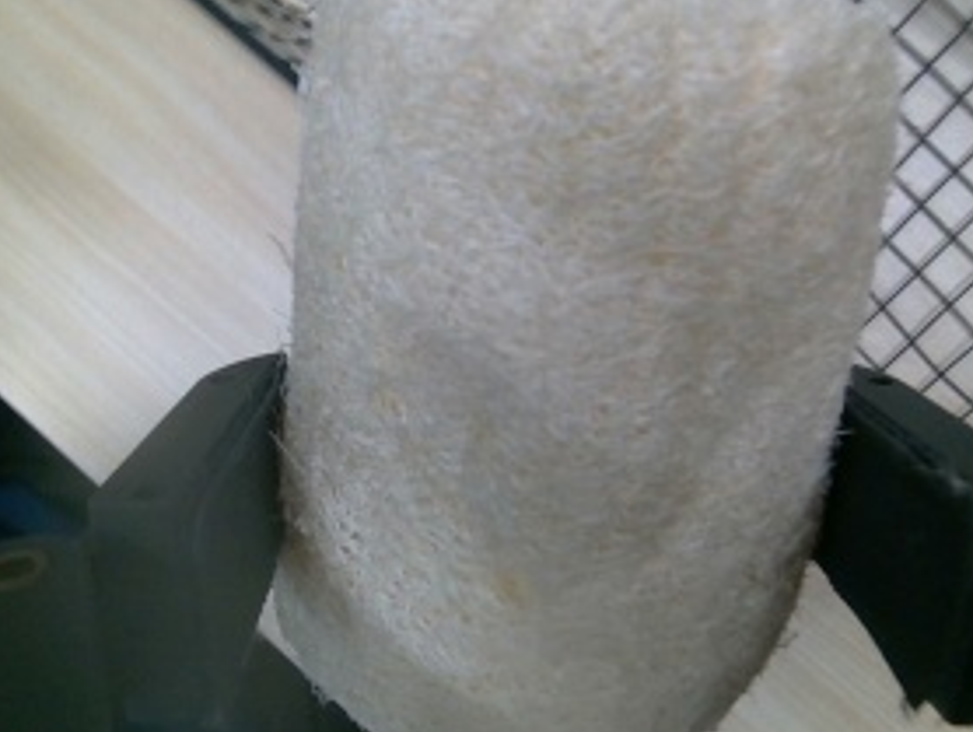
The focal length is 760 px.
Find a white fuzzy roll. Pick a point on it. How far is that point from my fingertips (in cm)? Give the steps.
Where the fingertips would meet: pixel (531, 401), depth ≈ 11.2 cm
White fuzzy roll: pixel (603, 117), depth ≈ 5.8 cm
Ahead = object depth − fingertip depth = 5.8 − 11.2 = -5.4 cm
Right of the fingertips ≈ 0.1 cm
Down from the fingertips ≈ -2.5 cm
Total distance = √(ahead² + right² + down²) = √((-5.4)² + 0.1² + (-2.5)²) = 6.0 cm
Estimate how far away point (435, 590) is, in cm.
7.6
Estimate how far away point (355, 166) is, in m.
0.07
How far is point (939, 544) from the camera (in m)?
0.07
